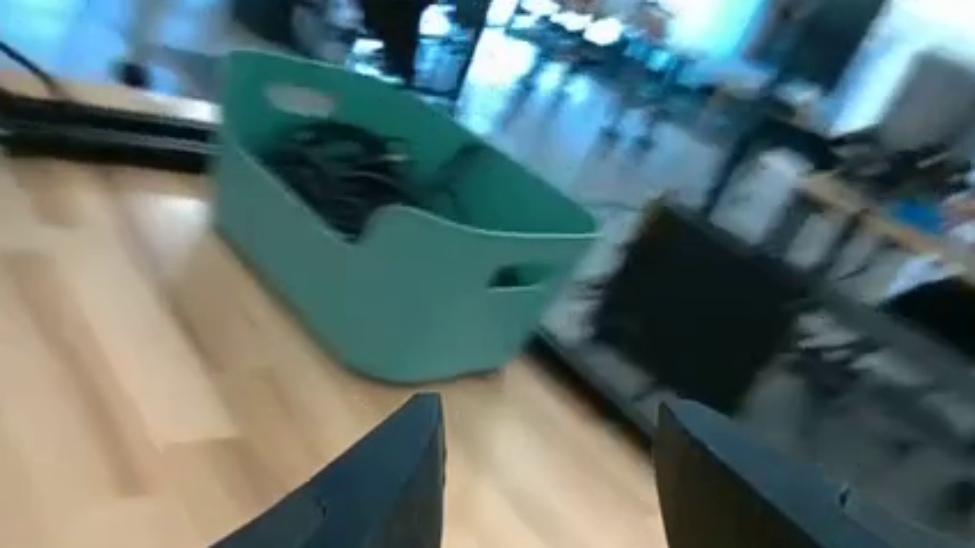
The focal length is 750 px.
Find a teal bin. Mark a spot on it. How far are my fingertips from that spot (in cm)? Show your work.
Where the fingertips would meet: pixel (562, 421), depth ≈ 10.9 cm
Teal bin: pixel (418, 299), depth ≈ 41.0 cm
Ahead = object depth − fingertip depth = 41.0 − 10.9 = 30.1 cm
Right of the fingertips ≈ -4.9 cm
Down from the fingertips ≈ -1.6 cm
Total distance = √(ahead² + right² + down²) = √(30.1² + (-4.9)² + (-1.6)²) = 30.5 cm
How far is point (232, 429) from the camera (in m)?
0.363
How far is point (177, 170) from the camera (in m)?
0.583
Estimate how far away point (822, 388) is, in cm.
273.6
